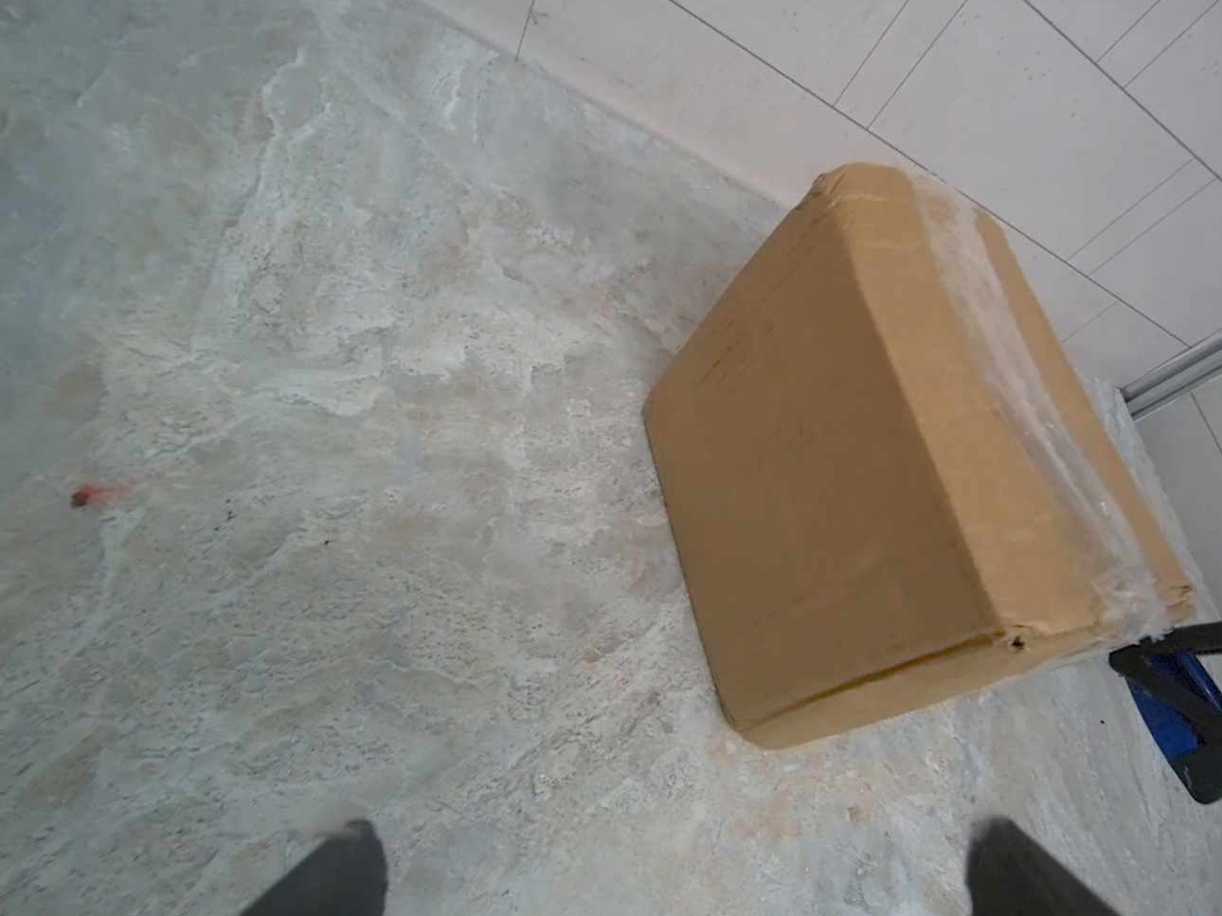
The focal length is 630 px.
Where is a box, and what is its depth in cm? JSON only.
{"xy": [916, 531], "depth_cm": 20.6}
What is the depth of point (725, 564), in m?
0.30
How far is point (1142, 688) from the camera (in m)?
0.32
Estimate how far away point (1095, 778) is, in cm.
42.8
